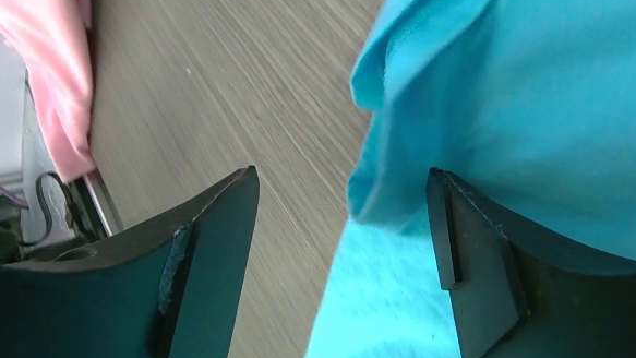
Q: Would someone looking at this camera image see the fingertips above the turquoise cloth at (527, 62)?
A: No.
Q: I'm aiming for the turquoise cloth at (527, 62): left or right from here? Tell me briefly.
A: The turquoise cloth at (527, 62) lies to the gripper's right.
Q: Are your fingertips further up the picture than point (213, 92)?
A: No.
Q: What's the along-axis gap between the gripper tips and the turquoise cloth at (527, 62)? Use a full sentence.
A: The forward distance from the fingertips along the approach axis to the turquoise cloth at (527, 62) is 1.9 cm.
